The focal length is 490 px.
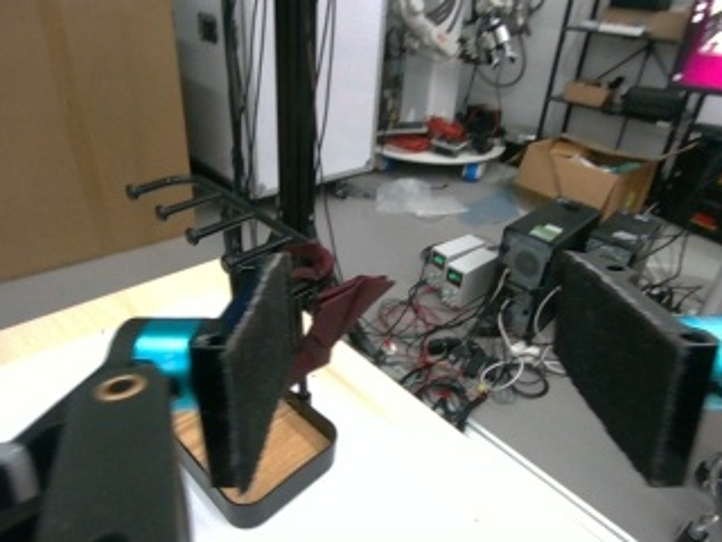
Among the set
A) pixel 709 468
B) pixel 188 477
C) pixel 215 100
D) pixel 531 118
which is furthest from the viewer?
pixel 531 118

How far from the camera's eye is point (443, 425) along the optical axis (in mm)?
466

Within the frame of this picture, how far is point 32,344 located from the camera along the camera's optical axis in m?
0.533

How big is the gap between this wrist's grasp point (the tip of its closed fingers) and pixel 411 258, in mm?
1989

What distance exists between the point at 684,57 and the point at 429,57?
1.816m

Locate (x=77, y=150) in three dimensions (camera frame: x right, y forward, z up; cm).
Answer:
(-97.2, 170.3, 41.5)

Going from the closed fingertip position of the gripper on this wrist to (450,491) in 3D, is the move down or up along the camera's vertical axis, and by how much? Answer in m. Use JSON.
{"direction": "down", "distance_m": 0.172}

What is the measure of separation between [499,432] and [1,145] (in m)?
1.731

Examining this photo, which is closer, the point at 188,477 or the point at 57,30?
the point at 188,477

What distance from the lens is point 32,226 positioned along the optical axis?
1.717 metres

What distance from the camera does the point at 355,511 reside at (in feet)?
1.203

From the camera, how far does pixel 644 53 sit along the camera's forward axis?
2.711 metres

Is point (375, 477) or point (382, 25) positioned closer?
point (375, 477)

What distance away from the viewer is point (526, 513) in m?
0.390

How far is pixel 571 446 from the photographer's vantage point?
1.267 meters

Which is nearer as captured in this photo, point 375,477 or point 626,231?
point 375,477

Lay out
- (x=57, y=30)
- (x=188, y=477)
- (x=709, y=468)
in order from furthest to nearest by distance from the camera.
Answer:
(x=57, y=30) → (x=709, y=468) → (x=188, y=477)

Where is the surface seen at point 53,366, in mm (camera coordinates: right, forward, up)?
(-299, 482, -93)

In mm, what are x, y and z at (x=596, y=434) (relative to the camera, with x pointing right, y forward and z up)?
(636, 1300, -441)

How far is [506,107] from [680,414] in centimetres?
351.7

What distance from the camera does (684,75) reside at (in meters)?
1.280

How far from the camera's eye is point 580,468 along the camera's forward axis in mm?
1207

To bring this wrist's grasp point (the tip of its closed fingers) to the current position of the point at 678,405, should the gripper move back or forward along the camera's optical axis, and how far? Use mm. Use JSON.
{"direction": "back", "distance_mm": 44}

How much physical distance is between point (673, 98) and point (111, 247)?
8.820 ft

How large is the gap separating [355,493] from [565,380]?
4.164 ft

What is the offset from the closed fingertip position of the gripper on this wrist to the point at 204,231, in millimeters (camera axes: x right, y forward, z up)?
(-117, 220, 33)

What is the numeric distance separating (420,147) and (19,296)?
2.140 metres
